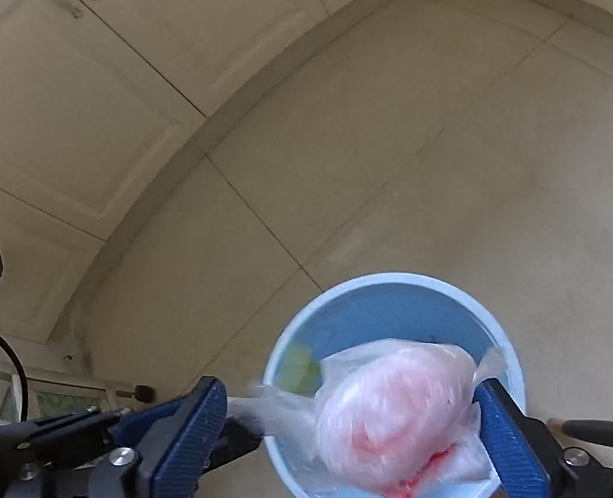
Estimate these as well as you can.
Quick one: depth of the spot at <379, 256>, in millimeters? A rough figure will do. 557 millimetres
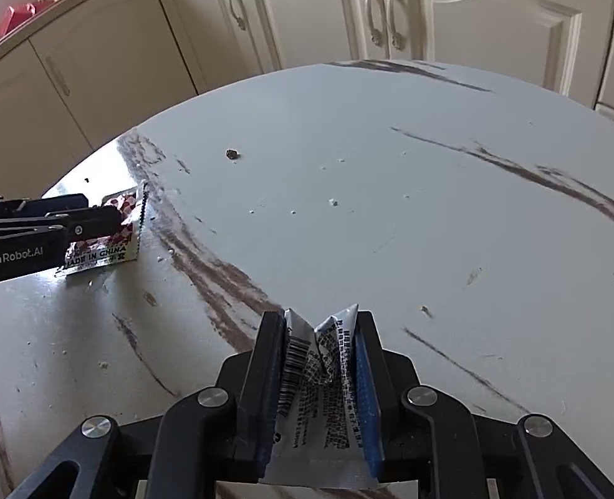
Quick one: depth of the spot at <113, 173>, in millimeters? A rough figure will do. 268 millimetres
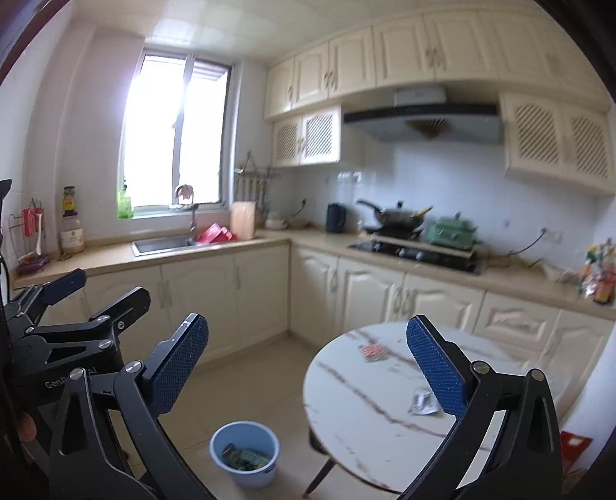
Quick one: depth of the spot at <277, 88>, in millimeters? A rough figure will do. 1739 millimetres
